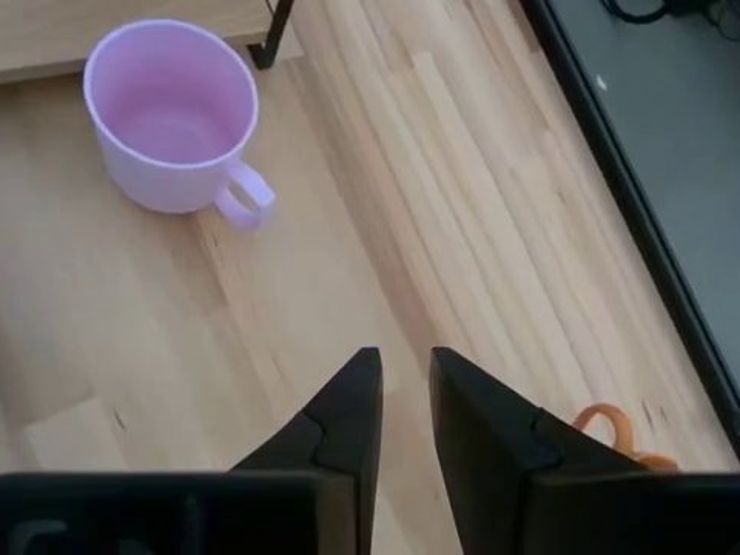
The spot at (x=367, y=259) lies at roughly 15.1 inches from the camera.
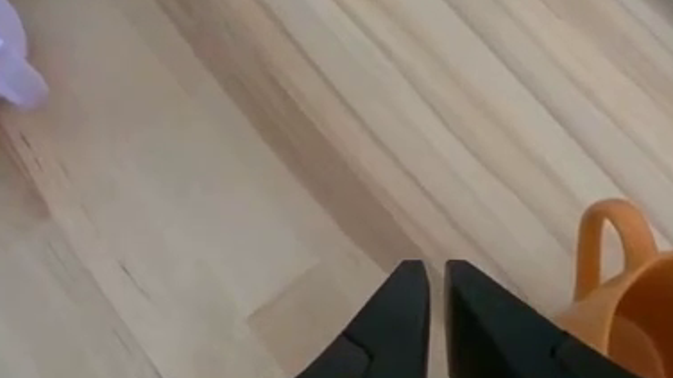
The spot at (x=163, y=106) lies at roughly 13.1 inches from the camera.
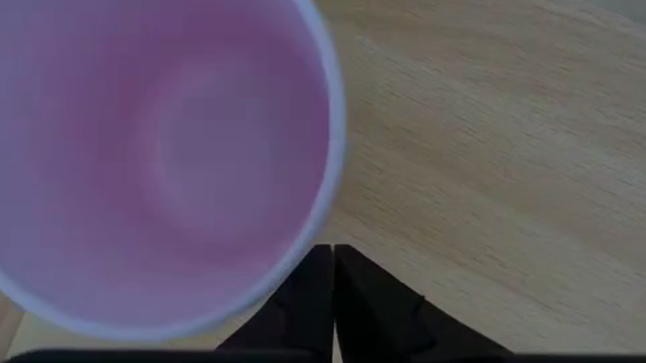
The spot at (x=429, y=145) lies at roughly 6.9 inches from the camera.
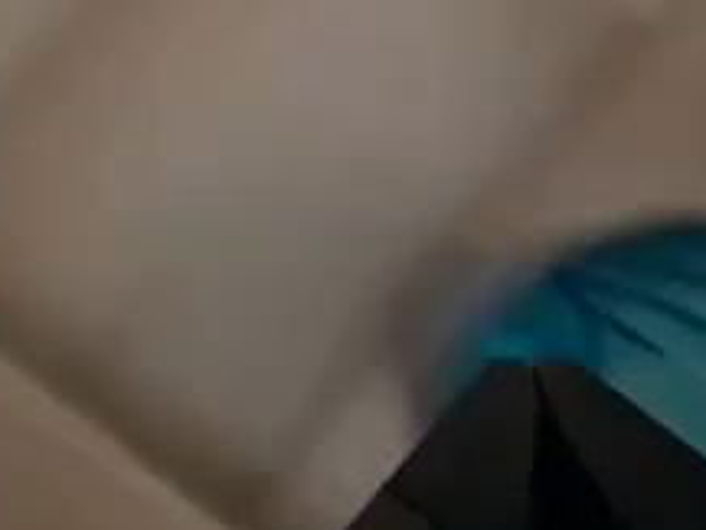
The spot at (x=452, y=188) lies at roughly 12.7 inches from the camera.
